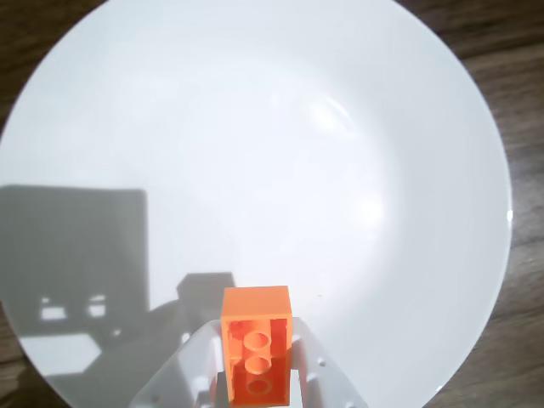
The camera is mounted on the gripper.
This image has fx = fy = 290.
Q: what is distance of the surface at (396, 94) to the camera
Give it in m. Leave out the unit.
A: 0.121
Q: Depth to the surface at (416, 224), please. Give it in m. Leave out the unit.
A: 0.116
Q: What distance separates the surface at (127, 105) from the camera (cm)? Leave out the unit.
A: 12.4
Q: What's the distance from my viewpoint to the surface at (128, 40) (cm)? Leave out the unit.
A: 12.0
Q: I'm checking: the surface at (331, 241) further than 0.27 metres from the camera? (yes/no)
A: no
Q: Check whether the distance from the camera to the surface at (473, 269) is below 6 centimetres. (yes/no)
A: no
